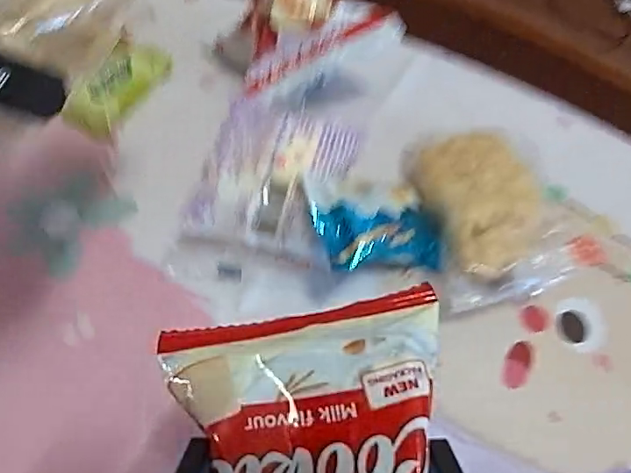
- Scrolling through this picture from its upper end, which of the blue wrapper or the green packet at (132, 71) do you come across first? Format: JSON
- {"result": "the green packet"}
- Suppose the planner flips the frame vertically. Which side, left or right, holds the green packet at (132, 71)? Format: JSON
- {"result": "left"}
- If paper is unrolled rightward across the image from beyond both, which of the blue wrapper or the green packet at (132, 71) vanishes under it second? Format: JSON
- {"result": "the blue wrapper"}
- With the gripper at the image centre, which of its sides is more likely to bump the wooden sideboard at (552, 27), right or left? Format: JSON
- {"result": "right"}
